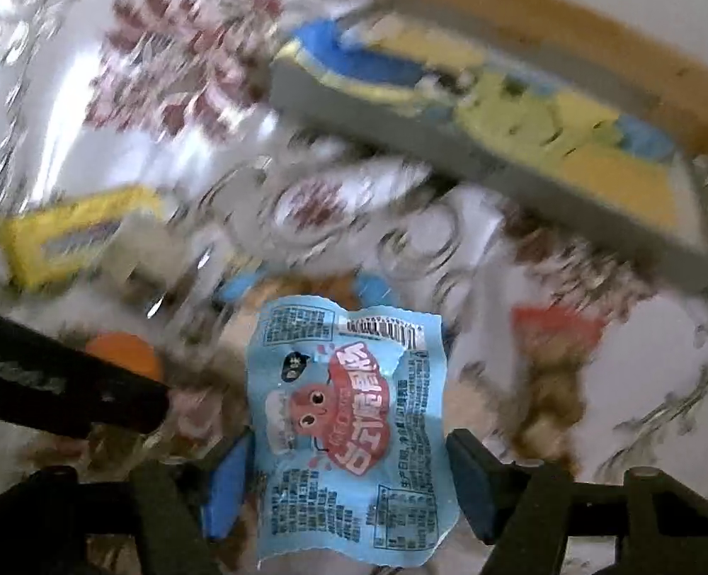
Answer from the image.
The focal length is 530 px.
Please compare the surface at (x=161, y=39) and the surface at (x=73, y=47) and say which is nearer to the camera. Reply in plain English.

The surface at (x=73, y=47) is closest.

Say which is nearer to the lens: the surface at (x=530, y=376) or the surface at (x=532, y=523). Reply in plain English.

I'd say the surface at (x=532, y=523).

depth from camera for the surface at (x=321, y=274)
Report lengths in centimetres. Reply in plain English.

The camera is 30.8cm from the surface at (x=321, y=274).

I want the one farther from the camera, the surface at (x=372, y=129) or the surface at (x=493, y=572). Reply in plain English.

Farther: the surface at (x=372, y=129)

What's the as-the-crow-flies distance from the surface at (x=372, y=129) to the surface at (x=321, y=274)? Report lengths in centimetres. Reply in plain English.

Looks like 12.1cm.

